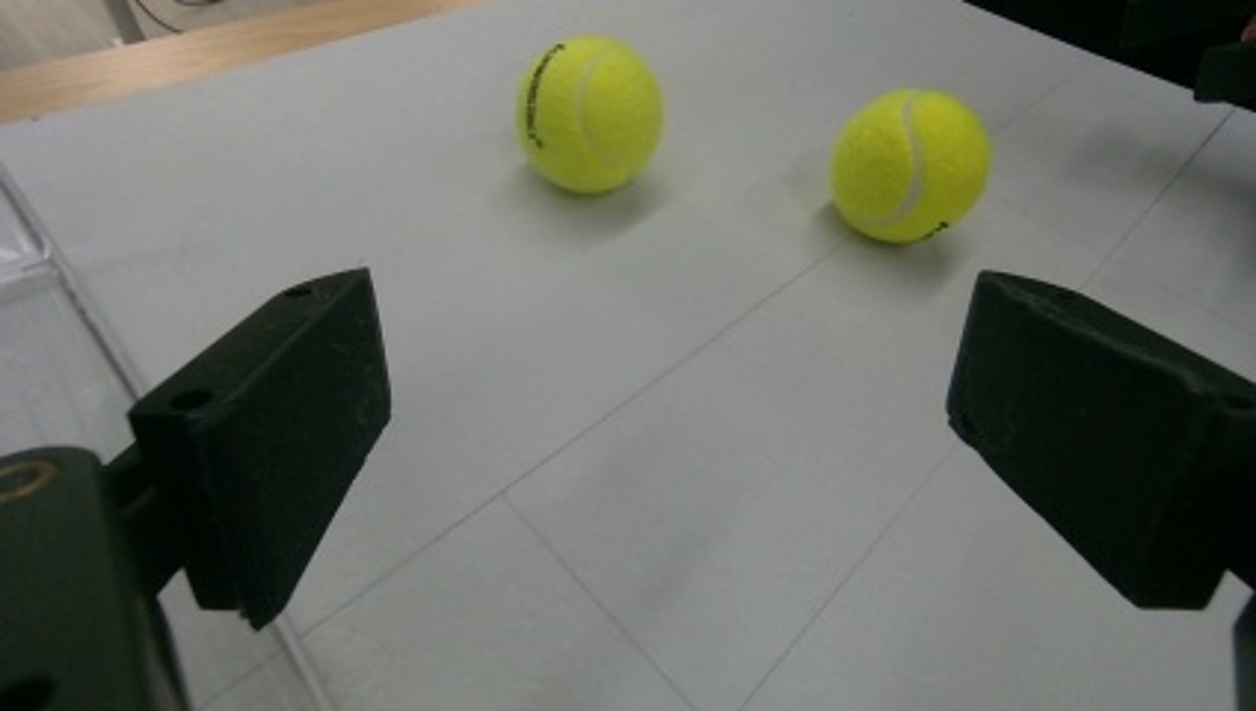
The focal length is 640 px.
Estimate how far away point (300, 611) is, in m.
0.169
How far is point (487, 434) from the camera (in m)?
0.211
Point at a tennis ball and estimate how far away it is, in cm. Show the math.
Pixel: (590, 96)
Opposite edges: (516, 114), (662, 114)
Span in pixels = 662 − 516 = 146 px
Actual span ≈ 6.2 cm
Distance = focal length × actual span / span in pixels = 640 × 6.2 / 146 = 27.2 cm
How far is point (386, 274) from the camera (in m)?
0.255
